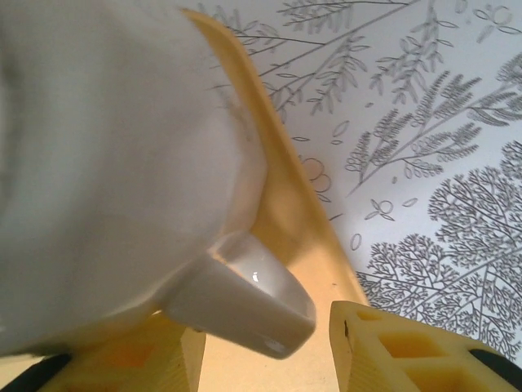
What left-right shift would put the TCP in line with the yellow board at 285,221? Roughly is fine.
right by 9 mm

If I want the jaws centered on the yellow board at 285,221 vertically in the wrist view, how far up or down do I go? Roughly is fine.
up by 3 mm

How much more forward travel do the fingers need to be level with the yellow board at 285,221? Roughly is fine.
approx. 51 mm

